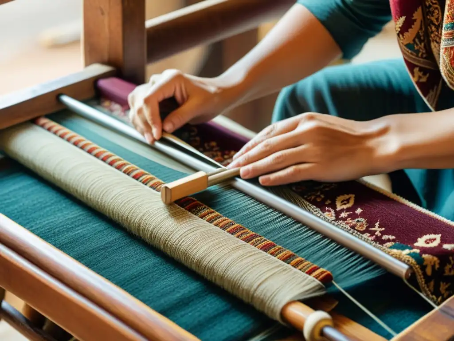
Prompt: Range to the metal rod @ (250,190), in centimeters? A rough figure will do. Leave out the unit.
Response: 114

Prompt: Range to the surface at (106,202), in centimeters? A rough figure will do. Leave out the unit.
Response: 111

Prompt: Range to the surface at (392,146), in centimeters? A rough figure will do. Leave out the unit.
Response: 116

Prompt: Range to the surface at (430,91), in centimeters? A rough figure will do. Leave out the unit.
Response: 129

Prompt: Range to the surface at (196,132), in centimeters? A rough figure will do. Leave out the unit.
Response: 132

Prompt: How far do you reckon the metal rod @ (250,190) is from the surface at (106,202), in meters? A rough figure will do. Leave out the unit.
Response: 0.17

